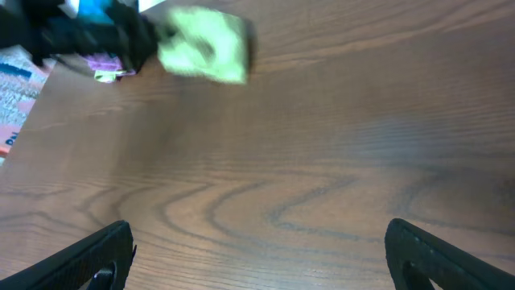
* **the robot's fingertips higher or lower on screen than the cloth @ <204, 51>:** lower
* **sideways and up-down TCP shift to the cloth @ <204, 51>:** left by 8 cm, then up by 3 cm
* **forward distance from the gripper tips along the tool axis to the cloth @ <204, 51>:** 37 cm
